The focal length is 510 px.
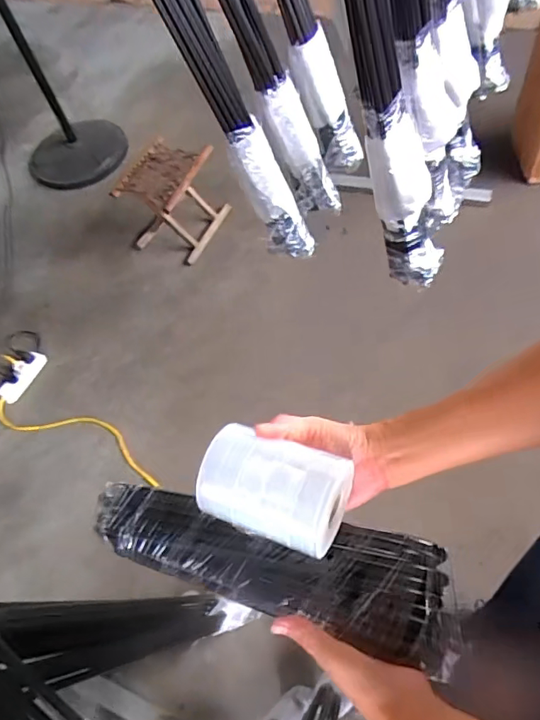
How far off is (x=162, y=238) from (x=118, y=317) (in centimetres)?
35.8

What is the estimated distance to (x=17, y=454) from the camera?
4.924ft

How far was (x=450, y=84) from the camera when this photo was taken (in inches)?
30.67

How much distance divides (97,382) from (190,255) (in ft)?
1.86

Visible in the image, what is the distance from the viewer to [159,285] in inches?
70.92

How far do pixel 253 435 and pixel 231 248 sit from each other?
1518 mm

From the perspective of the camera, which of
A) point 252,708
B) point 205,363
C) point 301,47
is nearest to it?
point 301,47

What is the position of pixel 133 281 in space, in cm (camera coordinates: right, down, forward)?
(-47.5, -26.9, 182.0)

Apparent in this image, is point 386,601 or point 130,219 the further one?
point 130,219

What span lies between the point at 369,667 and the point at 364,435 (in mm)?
171

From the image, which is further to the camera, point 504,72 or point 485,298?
point 485,298

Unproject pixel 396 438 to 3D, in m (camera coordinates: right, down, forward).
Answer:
(0.100, 0.063, 0.391)

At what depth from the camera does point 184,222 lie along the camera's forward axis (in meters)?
1.91

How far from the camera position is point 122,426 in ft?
4.89

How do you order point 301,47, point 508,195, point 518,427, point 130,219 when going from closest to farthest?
point 518,427
point 301,47
point 508,195
point 130,219

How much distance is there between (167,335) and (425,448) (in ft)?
4.49

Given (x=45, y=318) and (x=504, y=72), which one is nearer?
(x=504, y=72)

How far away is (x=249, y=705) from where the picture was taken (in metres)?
1.10

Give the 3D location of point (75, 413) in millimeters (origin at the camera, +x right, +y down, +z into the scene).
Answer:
(-580, 164, 1525)

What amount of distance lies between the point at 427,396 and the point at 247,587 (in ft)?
5.38

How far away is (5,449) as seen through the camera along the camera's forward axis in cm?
152.0

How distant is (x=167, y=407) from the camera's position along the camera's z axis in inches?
60.46

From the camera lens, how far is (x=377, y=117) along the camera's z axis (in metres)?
0.61
